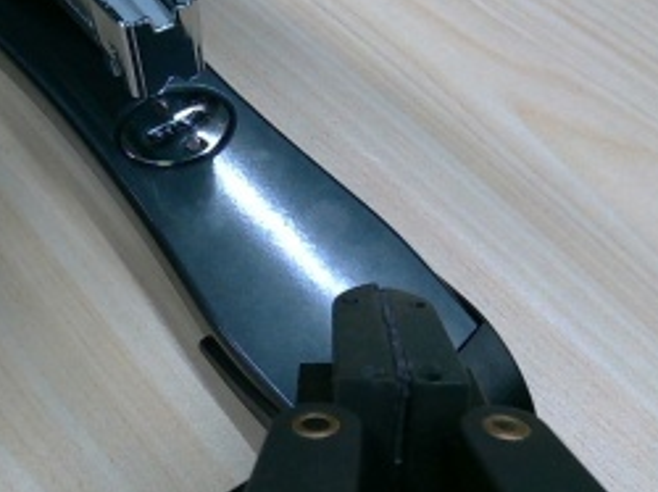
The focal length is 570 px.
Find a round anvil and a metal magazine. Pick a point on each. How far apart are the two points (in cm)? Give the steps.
Round anvil: pixel (180, 124), depth ≈ 13.6 cm
Metal magazine: pixel (140, 30), depth ≈ 11.3 cm
Gap across the image ≈ 1.2 cm
Depth gap = 13.6 - 11.3 = 2.3 cm
Distance = √(gap across the image² + depth gap²) = √(1.2² + 2.3²) = 2.6 cm
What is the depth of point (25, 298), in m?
0.13
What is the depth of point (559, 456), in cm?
6.6
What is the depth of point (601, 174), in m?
0.17
